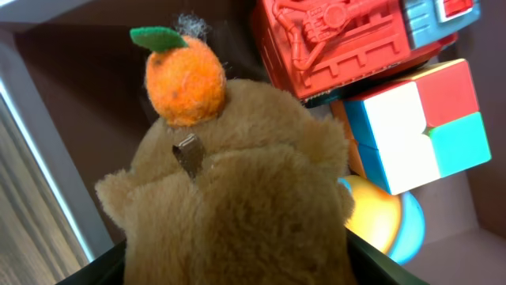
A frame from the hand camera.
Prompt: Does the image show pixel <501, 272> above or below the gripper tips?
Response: Below.

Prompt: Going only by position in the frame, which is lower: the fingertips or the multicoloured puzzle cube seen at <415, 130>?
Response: The fingertips.

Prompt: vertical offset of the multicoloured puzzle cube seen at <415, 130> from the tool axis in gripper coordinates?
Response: Up by 3 centimetres.

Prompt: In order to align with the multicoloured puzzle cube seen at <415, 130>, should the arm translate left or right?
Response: Right.

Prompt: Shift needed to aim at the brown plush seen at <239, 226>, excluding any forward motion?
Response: Left by 0 centimetres and up by 3 centimetres.

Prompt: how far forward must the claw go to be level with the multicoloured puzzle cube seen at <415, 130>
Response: ~4 centimetres.

